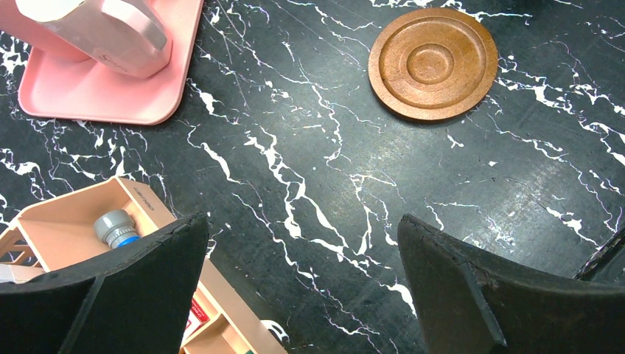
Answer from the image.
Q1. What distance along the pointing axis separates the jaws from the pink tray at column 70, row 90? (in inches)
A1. 9.5

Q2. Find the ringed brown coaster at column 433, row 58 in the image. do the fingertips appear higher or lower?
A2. lower

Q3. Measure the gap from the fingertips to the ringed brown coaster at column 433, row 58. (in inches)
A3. 8.6

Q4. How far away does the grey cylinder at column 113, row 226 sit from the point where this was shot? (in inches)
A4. 11.7

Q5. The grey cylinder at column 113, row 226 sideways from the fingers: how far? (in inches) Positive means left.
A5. +7.0

